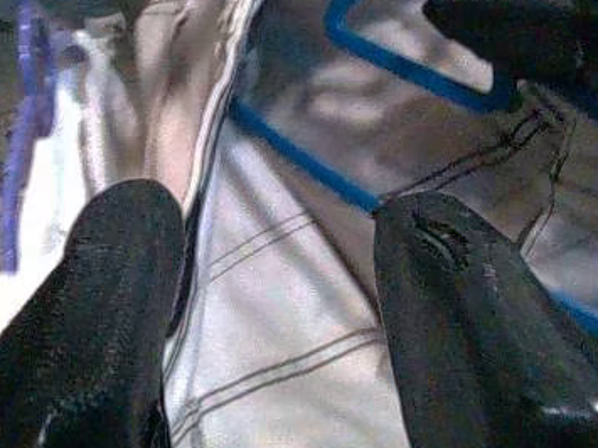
- The surface at (x=162, y=312) is less than 10 centimeters from camera, true?
- yep
- I need to know: is the surface at (x=415, y=361) over 4 centimeters from the camera?
- yep
- If I'm looking through this camera, how far away is the surface at (x=332, y=31)?
- about 21.1 centimeters
- The surface at (x=398, y=332) closer than the surface at (x=91, y=14)?
- yep
